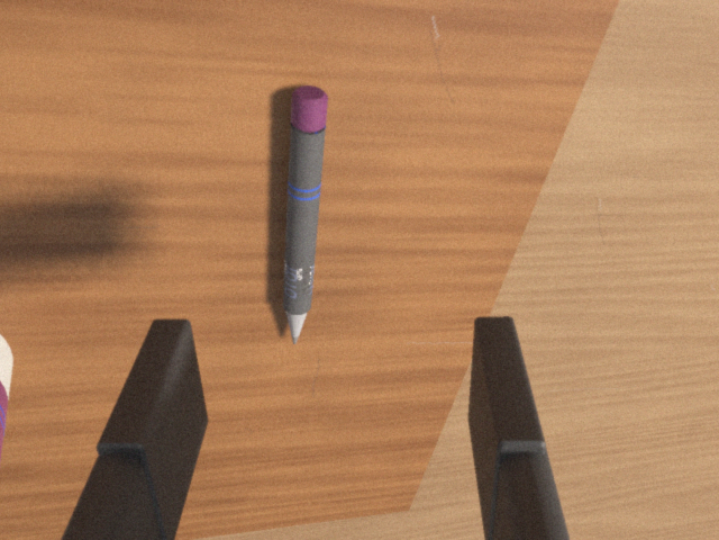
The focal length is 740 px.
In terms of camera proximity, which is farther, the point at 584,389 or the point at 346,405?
the point at 584,389

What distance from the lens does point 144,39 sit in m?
0.167

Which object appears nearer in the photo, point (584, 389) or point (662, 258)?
point (662, 258)

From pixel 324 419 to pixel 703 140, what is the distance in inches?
6.52

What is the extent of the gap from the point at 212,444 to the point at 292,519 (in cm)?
7.4

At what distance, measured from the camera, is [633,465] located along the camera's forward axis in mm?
378

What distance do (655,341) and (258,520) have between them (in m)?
0.187

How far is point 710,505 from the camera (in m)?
0.440

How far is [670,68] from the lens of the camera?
208mm

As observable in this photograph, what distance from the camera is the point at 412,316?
254 mm

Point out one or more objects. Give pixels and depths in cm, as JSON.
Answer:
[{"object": "pen", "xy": [303, 201], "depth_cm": 19.8}]

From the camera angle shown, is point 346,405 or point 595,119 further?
point 346,405

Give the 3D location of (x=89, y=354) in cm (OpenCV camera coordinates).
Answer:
(-8.4, 2.6, 23.1)

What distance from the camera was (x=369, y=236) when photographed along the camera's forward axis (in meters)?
0.224

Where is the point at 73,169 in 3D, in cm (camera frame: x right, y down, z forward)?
(-7.2, -2.5, 18.6)

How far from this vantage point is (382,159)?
0.674ft

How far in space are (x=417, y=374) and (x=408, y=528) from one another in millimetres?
127

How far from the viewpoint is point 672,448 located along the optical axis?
37.5 centimetres
